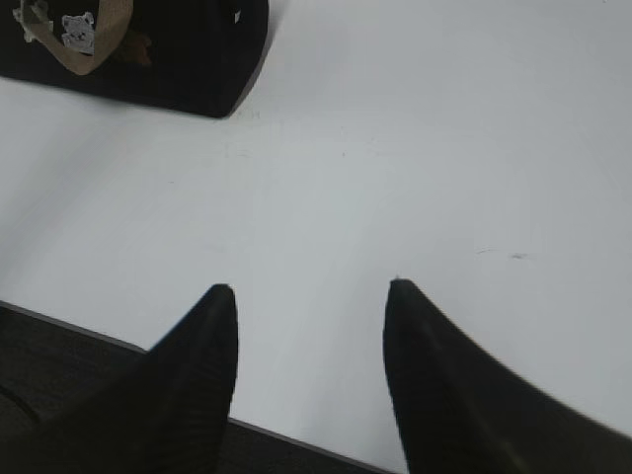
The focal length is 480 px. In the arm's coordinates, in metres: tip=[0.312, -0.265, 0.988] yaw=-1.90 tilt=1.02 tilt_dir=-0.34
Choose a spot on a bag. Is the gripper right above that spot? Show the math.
Bag: pixel (198, 50)
Spot straight below the gripper: (303, 460)
Gap right in the image ≈ -0.084 m
Gap up in the image ≈ 0.293 m
Image right, in the arm's axes = (cos(yaw), sin(yaw)) = (cos(-1.90), sin(-1.90)) = (-0.323, -0.946)
Image up, in the arm's axes = (-sin(yaw), cos(yaw)) = (0.946, -0.323)
Move = gap right × image right + gap up × image up = -0.084 × (-0.323, -0.946) + 0.293 × (0.946, -0.323) = (0.304, -0.015) m
Target = tip + move = (0.312, -0.265) + (0.304, -0.015) = (0.616, -0.280) m
Length of the move = √(0.304² + (-0.015)²) = 0.304 m
Lined up (within 0.02 m)? 0.304 ≥ 0.02, so no
